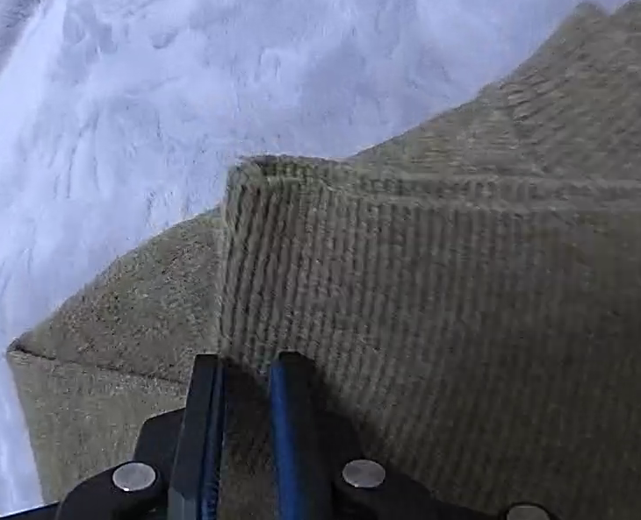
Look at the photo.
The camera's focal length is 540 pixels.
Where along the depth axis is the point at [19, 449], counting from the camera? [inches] 6.7 in.
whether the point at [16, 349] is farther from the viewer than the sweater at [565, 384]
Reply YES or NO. YES.
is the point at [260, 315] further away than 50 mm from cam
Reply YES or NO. YES.
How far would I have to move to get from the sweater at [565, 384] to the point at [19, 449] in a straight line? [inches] 7.1 in.
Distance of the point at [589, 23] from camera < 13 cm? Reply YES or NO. YES.
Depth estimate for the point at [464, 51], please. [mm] 110 mm.
